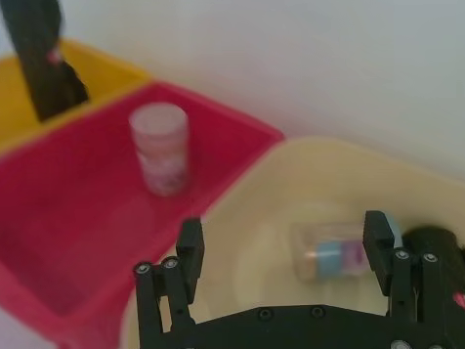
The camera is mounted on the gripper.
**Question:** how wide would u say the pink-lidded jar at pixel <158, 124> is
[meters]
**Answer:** Somewhere near 0.045 m.

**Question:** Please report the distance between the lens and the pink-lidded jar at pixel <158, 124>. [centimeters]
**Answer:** 33.8 cm, roughly.

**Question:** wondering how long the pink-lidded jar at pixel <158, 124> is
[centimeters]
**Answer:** Probably 8.7 cm.

